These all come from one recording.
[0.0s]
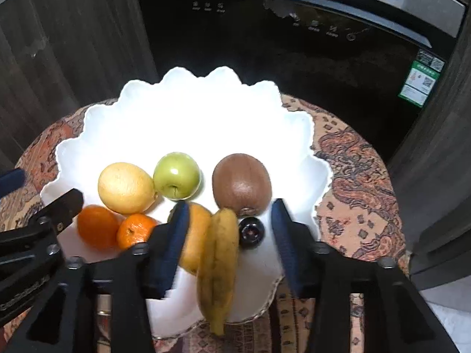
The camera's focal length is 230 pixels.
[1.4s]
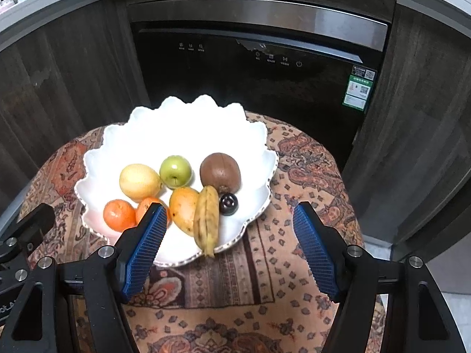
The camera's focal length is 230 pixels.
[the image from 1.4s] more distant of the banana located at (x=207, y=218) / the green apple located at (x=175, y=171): the green apple
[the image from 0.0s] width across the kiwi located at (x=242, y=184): 5.4 centimeters
